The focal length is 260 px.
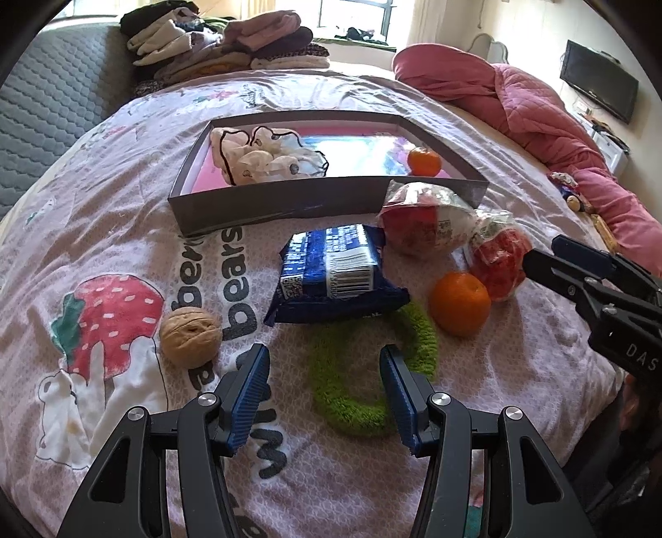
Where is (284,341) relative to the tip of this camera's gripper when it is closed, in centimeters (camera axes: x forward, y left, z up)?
(0.5, 2.3, 0.4)

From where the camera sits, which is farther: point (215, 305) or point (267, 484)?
point (215, 305)

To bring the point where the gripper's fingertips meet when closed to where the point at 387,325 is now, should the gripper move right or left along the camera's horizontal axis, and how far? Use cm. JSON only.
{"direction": "right", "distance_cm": 3.5}

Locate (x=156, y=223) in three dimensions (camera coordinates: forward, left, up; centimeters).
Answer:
(19.1, 15.6, 5.5)

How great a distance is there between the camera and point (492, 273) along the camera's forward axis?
0.489ft

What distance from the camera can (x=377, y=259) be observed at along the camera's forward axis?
4.88 inches

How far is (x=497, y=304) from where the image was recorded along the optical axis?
0.159 metres

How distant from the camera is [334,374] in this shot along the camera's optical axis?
116 millimetres

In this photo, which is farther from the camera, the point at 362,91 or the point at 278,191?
the point at 362,91

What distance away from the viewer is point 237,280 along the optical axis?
0.504 ft

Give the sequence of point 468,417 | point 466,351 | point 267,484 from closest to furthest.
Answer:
point 468,417, point 267,484, point 466,351

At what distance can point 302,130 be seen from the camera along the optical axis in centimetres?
32.3

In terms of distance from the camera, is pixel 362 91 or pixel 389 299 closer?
pixel 389 299

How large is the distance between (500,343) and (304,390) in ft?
0.433

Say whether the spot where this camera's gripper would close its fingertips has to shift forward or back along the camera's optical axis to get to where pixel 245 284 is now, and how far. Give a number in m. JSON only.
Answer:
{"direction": "forward", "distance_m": 0.022}

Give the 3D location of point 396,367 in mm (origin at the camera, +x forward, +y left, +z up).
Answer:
(96, -28, -33)

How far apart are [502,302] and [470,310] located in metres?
0.057

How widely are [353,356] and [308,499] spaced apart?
0.260 ft

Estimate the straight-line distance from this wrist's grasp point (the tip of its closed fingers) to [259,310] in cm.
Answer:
4.5

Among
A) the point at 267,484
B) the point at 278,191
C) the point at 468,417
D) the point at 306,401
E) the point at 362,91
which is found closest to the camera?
the point at 468,417

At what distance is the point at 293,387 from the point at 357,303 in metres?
0.053

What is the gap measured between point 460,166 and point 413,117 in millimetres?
265

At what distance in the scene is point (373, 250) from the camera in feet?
0.421

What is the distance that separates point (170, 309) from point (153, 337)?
0.066ft

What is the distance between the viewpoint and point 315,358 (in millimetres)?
122

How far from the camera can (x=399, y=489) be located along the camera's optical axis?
0.089 meters

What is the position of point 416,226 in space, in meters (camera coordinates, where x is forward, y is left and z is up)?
(0.145, -0.054, 0.034)
